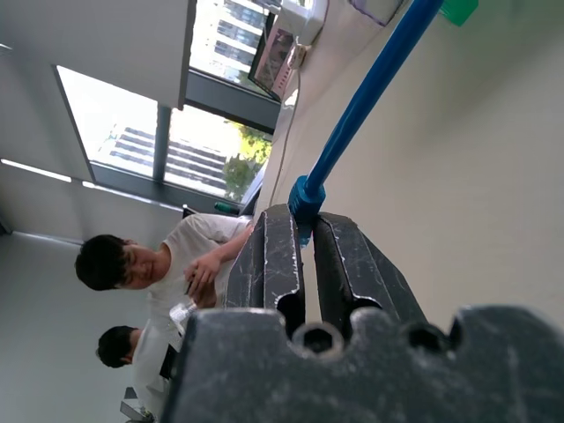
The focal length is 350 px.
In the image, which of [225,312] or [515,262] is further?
[515,262]

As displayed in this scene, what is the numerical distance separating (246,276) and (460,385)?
40 mm

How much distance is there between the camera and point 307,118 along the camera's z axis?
55.7 centimetres

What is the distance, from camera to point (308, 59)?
0.677 metres

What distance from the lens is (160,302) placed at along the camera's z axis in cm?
106.4

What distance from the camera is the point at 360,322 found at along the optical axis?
51 millimetres

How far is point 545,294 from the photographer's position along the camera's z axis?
5.27 inches

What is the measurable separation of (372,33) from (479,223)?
0.971 feet

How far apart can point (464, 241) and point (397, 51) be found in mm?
138

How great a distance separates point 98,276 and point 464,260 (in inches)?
37.39

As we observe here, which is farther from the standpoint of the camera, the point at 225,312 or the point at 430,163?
the point at 430,163

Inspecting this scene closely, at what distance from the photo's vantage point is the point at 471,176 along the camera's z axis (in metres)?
0.190

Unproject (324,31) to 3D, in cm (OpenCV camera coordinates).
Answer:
(8.4, -32.6, 62.1)

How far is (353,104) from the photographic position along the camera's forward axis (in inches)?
3.27

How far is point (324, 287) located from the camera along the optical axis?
7.9 cm

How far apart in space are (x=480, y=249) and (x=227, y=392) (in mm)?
168

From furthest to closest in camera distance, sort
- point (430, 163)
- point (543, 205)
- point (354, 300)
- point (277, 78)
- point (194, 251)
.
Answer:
point (194, 251) > point (277, 78) > point (430, 163) > point (543, 205) > point (354, 300)

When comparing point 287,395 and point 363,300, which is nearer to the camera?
point 287,395

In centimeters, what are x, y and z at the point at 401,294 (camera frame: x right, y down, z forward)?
(2.3, 1.6, 6.6)

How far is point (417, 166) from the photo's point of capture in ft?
0.789

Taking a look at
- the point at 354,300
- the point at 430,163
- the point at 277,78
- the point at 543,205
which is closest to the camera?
the point at 354,300

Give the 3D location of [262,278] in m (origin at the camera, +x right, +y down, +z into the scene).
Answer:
(-0.003, 0.013, 0.067)
